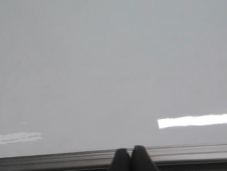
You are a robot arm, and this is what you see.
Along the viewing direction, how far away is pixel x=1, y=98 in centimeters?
about 37.8 cm
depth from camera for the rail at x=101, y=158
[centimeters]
about 32.5 cm
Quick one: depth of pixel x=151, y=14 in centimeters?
about 34.1 cm
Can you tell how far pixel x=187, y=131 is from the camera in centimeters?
about 31.0 cm
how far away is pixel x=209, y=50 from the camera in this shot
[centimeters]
about 31.8 cm
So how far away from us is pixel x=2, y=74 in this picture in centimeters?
about 38.3 cm
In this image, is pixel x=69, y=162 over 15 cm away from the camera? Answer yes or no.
yes
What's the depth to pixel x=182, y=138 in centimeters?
about 31.0 cm
